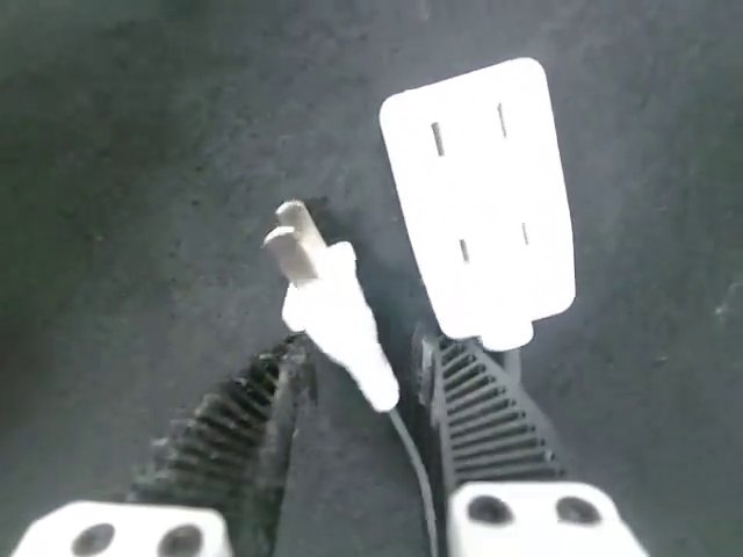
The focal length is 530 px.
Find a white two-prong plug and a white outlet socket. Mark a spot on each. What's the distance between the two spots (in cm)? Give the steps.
White two-prong plug: pixel (326, 306), depth ≈ 11.2 cm
White outlet socket: pixel (470, 138), depth ≈ 10.4 cm
Offset in the image plane ≈ 4.4 cm
Depth offset = 11.2 − 10.4 = 0.8 cm
Distance = √(offset in the image plane² + depth offset²) = √(4.4² + 0.8²) = 4.5 cm
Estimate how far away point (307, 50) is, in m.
0.110
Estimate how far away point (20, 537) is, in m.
0.152
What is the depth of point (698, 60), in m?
0.112
